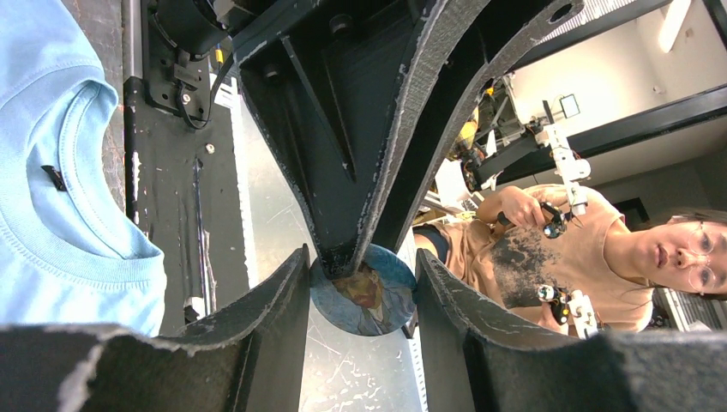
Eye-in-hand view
[request] How much depth separates the spot at pixel 169,154 from the spot at pixel 669,71?
[A] 276 cm [B] 526 cm
[reply] A
[request] Does the spot at pixel 347,250 appear deeper in the image than the spot at pixel 677,272?
[A] Yes [B] No
[reply] B
[request] distance the spot at pixel 677,272 and the spot at pixel 347,250
[A] 22 cm [B] 94 cm [C] 45 cm
[reply] B
[request] For this image, determine the depth of the spot at pixel 124,176.
[A] 32 cm [B] 19 cm
[reply] A
[request] What's the depth of the spot at pixel 462,72 in this frame?
[A] 12 cm [B] 7 cm
[reply] A
[request] Depth to the spot at pixel 669,186, please.
[A] 986 cm [B] 573 cm [C] 333 cm
[reply] C
[request] Compute the norm of the vector from the spot at pixel 669,71 to the spot at pixel 169,154.
[A] 807 cm [B] 1608 cm [C] 405 cm [D] 3203 cm
[reply] C
